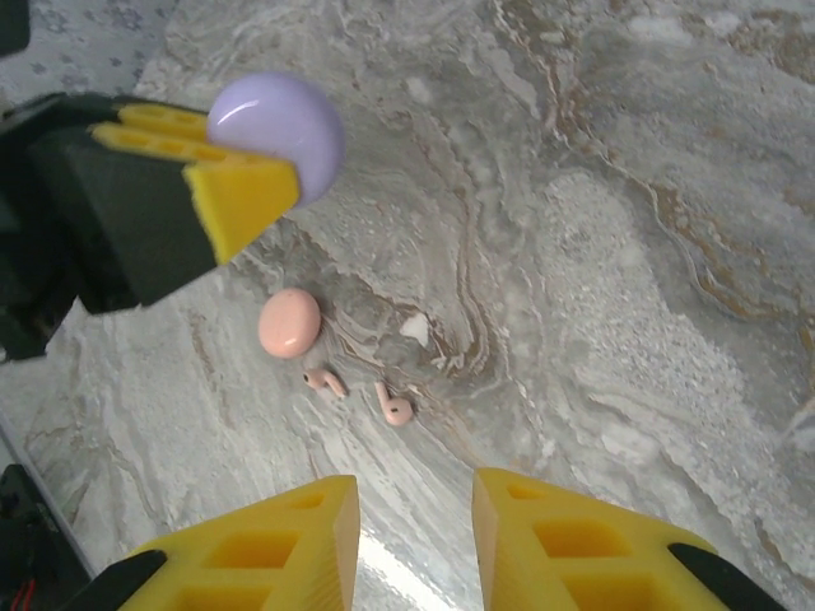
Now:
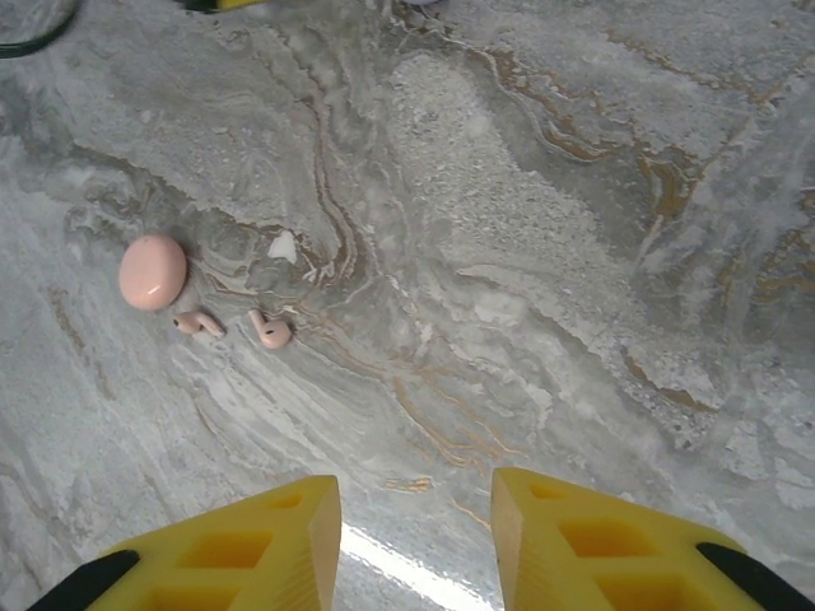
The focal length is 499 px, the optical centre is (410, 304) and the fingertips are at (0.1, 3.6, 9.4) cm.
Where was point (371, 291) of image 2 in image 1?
[498, 392]
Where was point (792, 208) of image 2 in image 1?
out of view
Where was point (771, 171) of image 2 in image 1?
out of view
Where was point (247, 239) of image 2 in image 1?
[382, 312]
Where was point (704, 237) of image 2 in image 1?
out of view
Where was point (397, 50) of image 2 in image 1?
[557, 163]
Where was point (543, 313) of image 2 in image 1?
[673, 460]
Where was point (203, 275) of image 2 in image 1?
[334, 335]
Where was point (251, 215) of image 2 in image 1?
[389, 290]
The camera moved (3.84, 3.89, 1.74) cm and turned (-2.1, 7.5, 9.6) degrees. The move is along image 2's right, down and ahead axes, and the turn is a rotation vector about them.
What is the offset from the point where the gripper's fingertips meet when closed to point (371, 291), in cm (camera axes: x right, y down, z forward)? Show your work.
Same point in image 1: (498, 392)
Lens distortion: small
With the camera's turn undone = (498, 392) rotated by (2.1, -7.5, -9.6) degrees = (443, 362)
Parallax in x = 443 − 371 = 72 px
Pixels from centre = 443 − 410 = 33 px
Depth = (focal length × move right − pixels from centre × move ahead) / parallax = (499 × 3.84 − 33 × 1.74) / 72 = (1916.16 − 57.42) / 72 = 1858.74 / 72 = 25.8 cm
Right of the camera = (x − centre x) × depth / focal length = (371 − 410) × 25.8 / 499 = -2.0 cm
Down from the camera = (y − centre y) × depth / focal length = (291 − 304) × 25.8 / 499 = -0.7 cm
From the fingertips = (right, down, depth) − fingertips = (-2.0, -0.7, 25.8) − (0.1, 3.6, 9.4) = (-2.1, -4.3, 16.4) cm
Is that point where the fingertips would close? no
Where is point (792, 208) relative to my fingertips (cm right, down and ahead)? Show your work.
Same point in image 1: out of view, so can't triangulate
Estimated depth ≈ 18.2 cm
Right of the camera ≈ 14.2 cm
Down from the camera ≈ -3.6 cm
From the fingertips = (right, down, depth) − fingertips = (14.2, -3.6, 18.2) − (0.1, 3.6, 9.4) = (14.1, -7.2, 8.8) cm
Is that point where the fingertips would close? no
